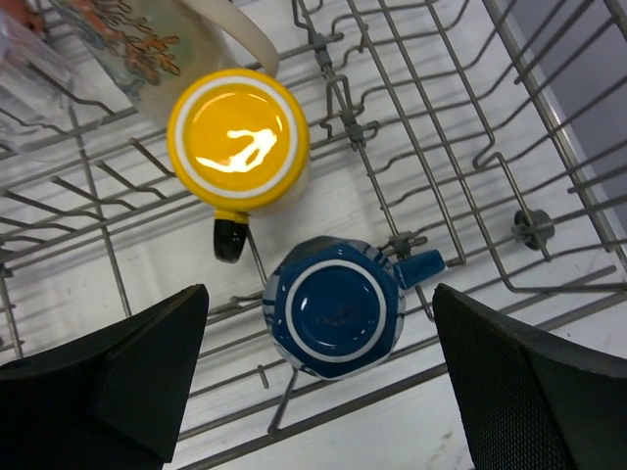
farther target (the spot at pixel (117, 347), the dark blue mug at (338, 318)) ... The dark blue mug at (338, 318).
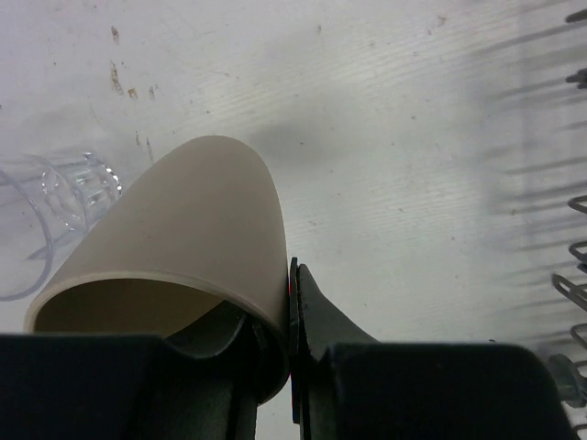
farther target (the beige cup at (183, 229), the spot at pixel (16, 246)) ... The spot at pixel (16, 246).
